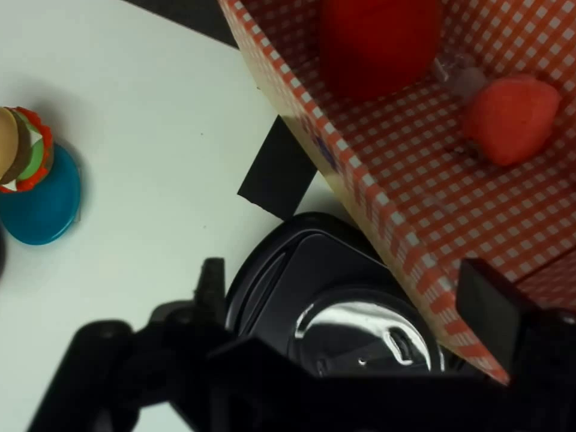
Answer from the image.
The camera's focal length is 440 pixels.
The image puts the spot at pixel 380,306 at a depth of 33cm.
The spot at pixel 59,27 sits 40cm from the camera.
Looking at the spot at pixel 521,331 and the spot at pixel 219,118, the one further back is the spot at pixel 219,118.
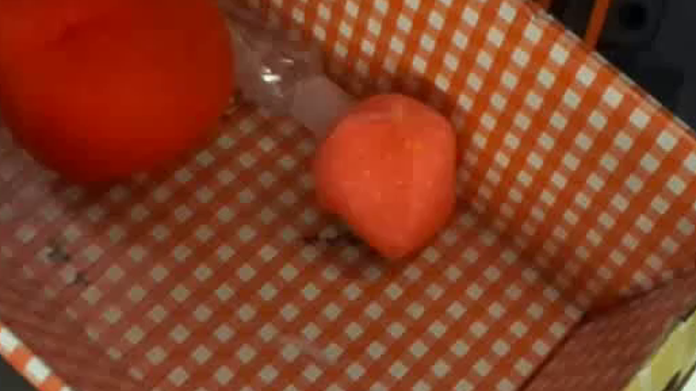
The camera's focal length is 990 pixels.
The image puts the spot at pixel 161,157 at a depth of 33cm.
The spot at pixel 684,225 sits 31cm from the camera.
